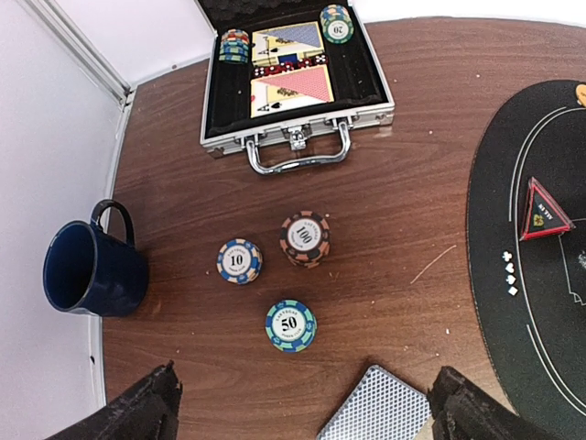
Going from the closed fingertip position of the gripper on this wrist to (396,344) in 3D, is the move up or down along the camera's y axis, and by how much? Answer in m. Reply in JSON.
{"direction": "down", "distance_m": 0.044}

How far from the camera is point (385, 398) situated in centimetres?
21.4

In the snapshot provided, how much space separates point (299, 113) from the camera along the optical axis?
11.60 inches

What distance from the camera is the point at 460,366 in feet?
0.729

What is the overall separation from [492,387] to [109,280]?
1.162 feet

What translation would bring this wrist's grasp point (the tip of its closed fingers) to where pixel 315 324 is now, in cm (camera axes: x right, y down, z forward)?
(1.1, 2.6, 15.7)

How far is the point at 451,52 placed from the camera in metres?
0.330

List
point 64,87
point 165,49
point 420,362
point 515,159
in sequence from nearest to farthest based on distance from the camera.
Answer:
point 420,362 → point 515,159 → point 64,87 → point 165,49

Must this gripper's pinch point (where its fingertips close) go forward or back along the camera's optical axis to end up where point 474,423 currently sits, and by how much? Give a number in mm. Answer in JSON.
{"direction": "back", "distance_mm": 31}

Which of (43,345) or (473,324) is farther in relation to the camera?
(43,345)

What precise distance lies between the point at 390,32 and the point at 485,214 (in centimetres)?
28.4

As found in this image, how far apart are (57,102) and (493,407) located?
21.18 inches

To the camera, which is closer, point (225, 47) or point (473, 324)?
point (473, 324)

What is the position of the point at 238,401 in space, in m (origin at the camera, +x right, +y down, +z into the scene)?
(-0.057, 0.158, 0.248)

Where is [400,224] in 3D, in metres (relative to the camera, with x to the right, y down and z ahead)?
(0.091, -0.005, 0.273)

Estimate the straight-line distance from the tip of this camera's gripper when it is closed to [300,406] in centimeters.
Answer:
17.6

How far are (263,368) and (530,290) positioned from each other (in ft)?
0.837

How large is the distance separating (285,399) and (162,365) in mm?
131

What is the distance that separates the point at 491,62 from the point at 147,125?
0.482 m

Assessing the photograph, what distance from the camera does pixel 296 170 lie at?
1.026 ft

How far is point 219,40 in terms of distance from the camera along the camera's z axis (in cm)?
36.5

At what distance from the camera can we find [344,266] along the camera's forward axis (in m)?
0.271

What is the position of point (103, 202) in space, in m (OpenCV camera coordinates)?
(-0.194, -0.027, 0.260)

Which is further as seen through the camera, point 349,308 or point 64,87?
point 64,87

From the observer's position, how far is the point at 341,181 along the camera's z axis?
0.299 m

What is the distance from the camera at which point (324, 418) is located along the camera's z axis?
23.0 centimetres

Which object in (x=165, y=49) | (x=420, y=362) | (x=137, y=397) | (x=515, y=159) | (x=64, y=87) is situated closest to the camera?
(x=137, y=397)
